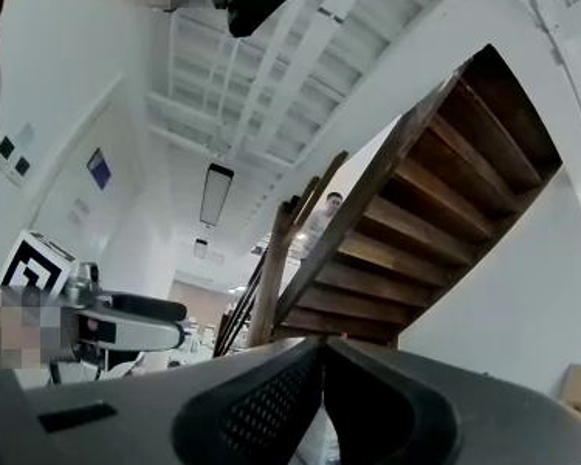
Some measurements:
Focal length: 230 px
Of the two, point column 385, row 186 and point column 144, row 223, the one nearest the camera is point column 385, row 186.
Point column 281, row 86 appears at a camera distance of 102 cm.
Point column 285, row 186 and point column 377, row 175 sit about 95 cm from each other.
